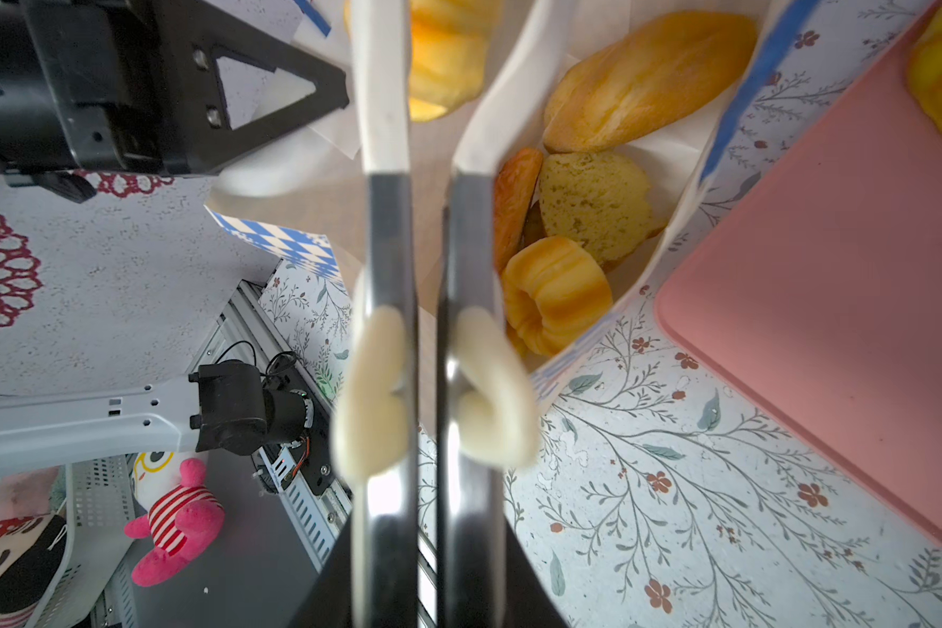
Please estimate the fingertips' distance from the pink tray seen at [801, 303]. Round it. Don't use digits. -> thirty-three centimetres
Please estimate the fingertips' distance from the yellow bread seen at [656, 75]. Round it. Don't use digits. -> twenty-seven centimetres
